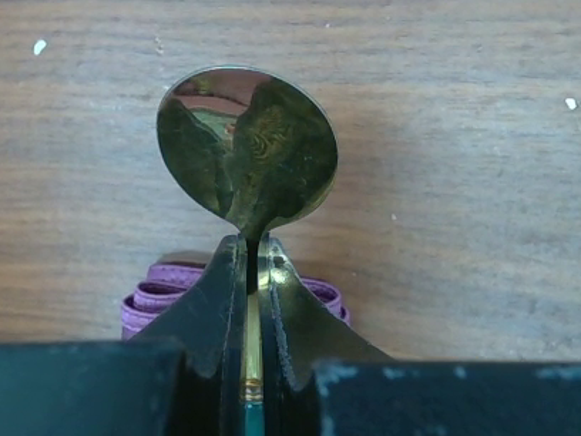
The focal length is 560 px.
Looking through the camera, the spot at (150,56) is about 201 millimetres away.
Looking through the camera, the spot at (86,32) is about 202 millimetres away.
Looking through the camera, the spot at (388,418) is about 32 millimetres away.
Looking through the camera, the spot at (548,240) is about 194 millimetres away.
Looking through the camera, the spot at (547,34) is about 185 millimetres away.
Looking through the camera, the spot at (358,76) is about 194 millimetres away.
